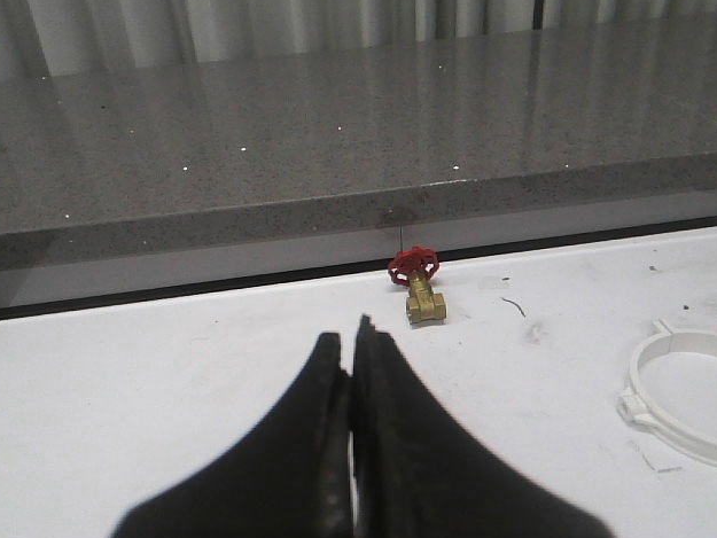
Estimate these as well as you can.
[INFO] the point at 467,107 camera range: 74.3cm
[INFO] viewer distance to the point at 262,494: 6.6cm
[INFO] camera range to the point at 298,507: 6.3cm
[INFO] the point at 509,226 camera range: 60.7cm
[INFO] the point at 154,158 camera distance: 66.7cm
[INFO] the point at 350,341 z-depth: 51.6cm
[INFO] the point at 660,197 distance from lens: 61.0cm
